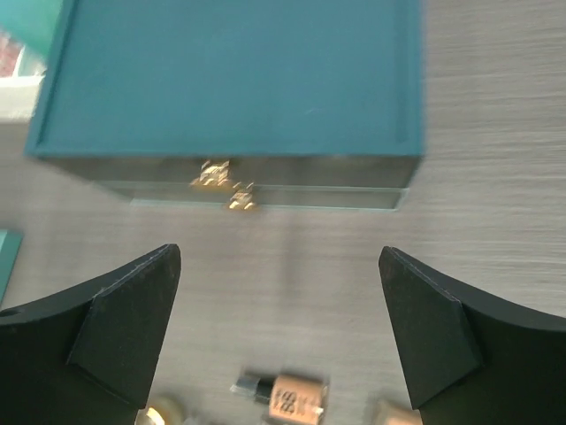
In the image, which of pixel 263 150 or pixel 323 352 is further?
pixel 323 352

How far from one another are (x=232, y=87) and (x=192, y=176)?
0.299ft

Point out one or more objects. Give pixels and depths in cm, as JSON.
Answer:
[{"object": "teal drawer box", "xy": [231, 80], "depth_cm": 27.5}, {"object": "small beige bottle", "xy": [286, 395], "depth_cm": 32.7}]

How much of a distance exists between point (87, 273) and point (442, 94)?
0.490 m

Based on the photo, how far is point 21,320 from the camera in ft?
0.211

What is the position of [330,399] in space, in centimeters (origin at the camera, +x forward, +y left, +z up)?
(35.0, -4.7, -19.1)

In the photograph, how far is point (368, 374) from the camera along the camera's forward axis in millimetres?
349

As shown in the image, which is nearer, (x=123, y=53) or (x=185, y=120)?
(x=185, y=120)

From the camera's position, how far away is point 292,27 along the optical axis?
27.7cm

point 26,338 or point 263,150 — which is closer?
point 26,338

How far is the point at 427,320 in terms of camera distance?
0.099 meters

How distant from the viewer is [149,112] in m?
0.281

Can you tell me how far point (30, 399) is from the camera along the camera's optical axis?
66 mm

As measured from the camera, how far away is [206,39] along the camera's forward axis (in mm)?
289

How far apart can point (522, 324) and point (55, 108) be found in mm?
359

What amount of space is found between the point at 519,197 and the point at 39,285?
1.915ft

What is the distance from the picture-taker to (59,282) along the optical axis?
440mm

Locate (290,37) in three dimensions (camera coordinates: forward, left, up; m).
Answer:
(0.275, -0.005, 0.139)
